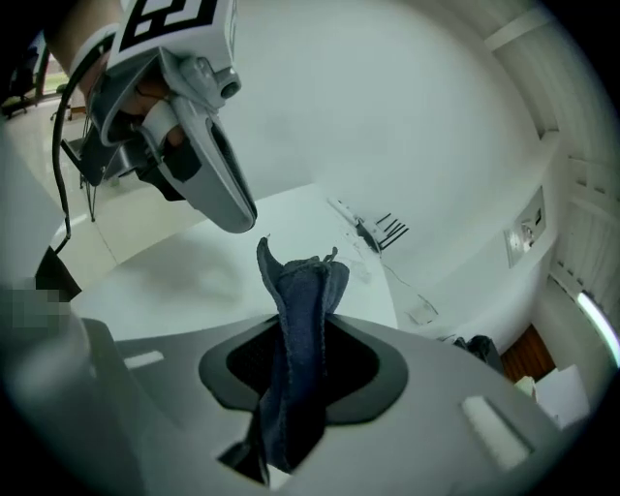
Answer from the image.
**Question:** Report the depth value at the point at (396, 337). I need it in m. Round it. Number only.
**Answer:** 0.06

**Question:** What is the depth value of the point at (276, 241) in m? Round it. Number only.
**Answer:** 0.32

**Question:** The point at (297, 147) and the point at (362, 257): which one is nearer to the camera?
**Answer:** point at (362, 257)

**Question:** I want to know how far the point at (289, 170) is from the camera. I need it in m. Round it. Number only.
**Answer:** 0.94

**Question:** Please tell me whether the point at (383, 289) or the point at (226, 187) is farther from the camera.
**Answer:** point at (383, 289)

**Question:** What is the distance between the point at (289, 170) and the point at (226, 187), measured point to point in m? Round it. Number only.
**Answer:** 0.97

